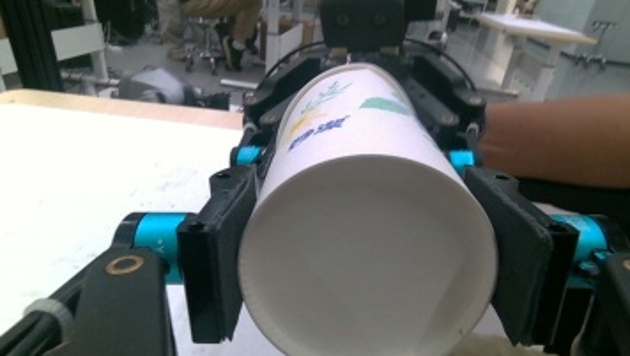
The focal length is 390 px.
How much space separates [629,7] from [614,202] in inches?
148.73

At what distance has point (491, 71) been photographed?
3609 millimetres

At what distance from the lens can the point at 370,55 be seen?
0.672 ft

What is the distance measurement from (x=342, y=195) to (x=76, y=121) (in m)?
0.53

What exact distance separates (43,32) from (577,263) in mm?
1469

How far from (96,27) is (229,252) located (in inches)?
111.91

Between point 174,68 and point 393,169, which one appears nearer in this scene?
point 393,169

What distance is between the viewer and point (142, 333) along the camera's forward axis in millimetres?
55

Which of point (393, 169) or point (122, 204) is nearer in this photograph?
point (393, 169)

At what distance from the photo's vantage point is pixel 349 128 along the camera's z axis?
0.09m

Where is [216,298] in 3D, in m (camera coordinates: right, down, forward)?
(-0.020, 0.024, 0.078)

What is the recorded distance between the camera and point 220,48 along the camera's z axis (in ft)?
10.84

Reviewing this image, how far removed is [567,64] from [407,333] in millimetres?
3948

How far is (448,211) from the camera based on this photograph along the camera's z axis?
7.6 centimetres

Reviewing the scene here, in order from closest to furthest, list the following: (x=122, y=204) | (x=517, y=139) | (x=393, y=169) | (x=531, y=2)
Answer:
(x=393, y=169) → (x=517, y=139) → (x=122, y=204) → (x=531, y=2)

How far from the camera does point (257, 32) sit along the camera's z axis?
10.444ft

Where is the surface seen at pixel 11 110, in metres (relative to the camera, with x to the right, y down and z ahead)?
(-0.399, -0.088, 0.513)

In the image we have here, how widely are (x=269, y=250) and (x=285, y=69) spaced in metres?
0.15

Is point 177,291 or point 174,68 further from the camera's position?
point 174,68

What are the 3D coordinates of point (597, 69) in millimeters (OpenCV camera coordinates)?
(2405, -920, 3216)

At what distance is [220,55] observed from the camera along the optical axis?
10.869ft

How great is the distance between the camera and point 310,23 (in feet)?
10.91

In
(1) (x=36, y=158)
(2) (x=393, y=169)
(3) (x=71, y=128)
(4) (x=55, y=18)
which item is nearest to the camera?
(2) (x=393, y=169)
